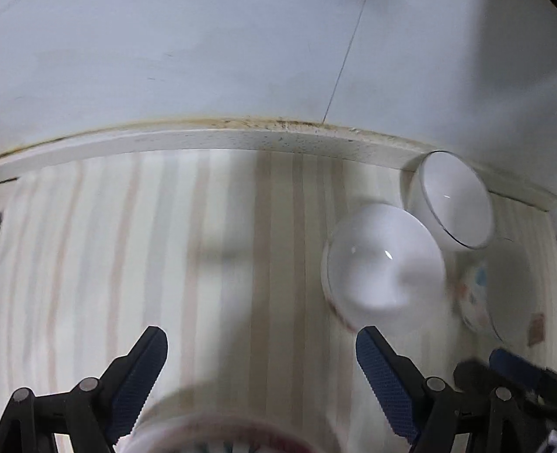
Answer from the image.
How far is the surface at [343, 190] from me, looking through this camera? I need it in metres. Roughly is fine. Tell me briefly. The surface at [343, 190] sits about 0.29 m away.
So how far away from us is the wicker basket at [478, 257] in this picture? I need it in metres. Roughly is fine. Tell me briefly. There isn't a wicker basket in this view.
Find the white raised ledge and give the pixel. [215, 137]
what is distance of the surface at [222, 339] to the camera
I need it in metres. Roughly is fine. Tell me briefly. Close to 0.22 m.
